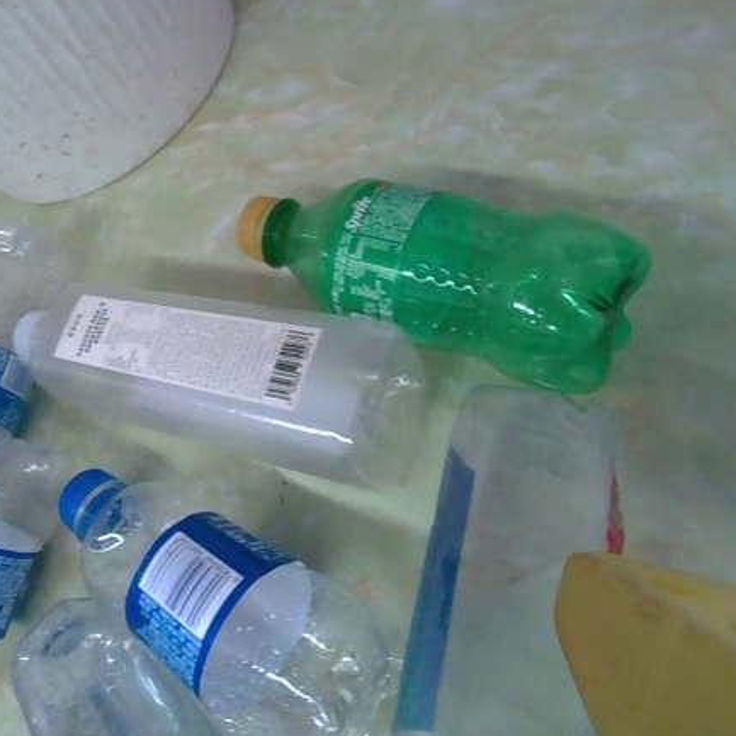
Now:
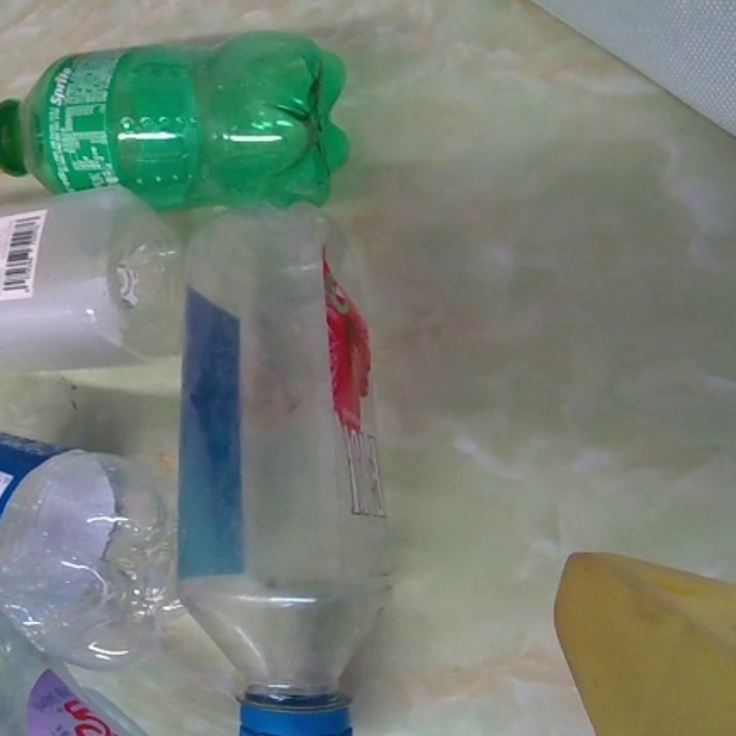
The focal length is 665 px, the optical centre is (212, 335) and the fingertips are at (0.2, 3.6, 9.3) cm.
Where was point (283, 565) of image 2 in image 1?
out of view
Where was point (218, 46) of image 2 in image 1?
[528, 216]
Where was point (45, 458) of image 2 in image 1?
[272, 565]
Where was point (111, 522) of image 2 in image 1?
[336, 657]
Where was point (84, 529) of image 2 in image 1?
[308, 655]
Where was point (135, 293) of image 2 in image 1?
[381, 424]
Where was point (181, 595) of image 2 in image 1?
out of view
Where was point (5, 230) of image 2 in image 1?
[276, 336]
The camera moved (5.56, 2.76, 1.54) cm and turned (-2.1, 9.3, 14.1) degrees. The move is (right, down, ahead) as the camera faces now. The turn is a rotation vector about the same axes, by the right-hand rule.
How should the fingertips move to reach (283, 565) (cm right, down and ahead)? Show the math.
Match in image 1: out of view, so can't triangulate
Depth by eye ≈ 16.6 cm
Right of the camera = (x - centre x) × depth / focal length = (283 - 212) × 16.6 / 665 = 1.8 cm
Down from the camera = (y - centre y) × depth / focal length = (565 - 335) × 16.6 / 665 = 5.7 cm
From the fingertips = (right, down, depth) - fingertips = (1.8, 5.7, 16.6) - (0.2, 3.6, 9.3) = (1.6, 2.1, 7.3) cm
Would closing now pinch that exact spot? no
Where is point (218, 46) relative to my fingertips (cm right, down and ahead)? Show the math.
Match in image 1: (528, 216)
Lens distortion: small
With the camera's turn undone = (528, 216) rotated by (2.1, -9.3, -14.1) degrees = (369, 141)
Disparity in x = 369 - 218 = 151 px
Pixels from centre = 369 - 212 = 157 px
Depth = (focal length × move right - pixels from centre × move ahead) / disparity = (665 × 5.56 - 157 × 1.54) / 151 = (3697.4 - 241.78) / 151 = 3455.62 / 151 = 22.9 cm
Right of the camera = (x - centre x) × depth / focal length = (218 - 212) × 22.9 / 665 = 0.2 cm
Down from the camera = (y - centre y) × depth / focal length = (46 - 335) × 22.9 / 665 = -10.0 cm
From the fingertips = (right, down, depth) - fingertips = (0.2, -10.0, 22.9) - (0.2, 3.6, 9.3) = (0.0, -13.6, 13.6) cm
Would closing now pinch that exact spot? no
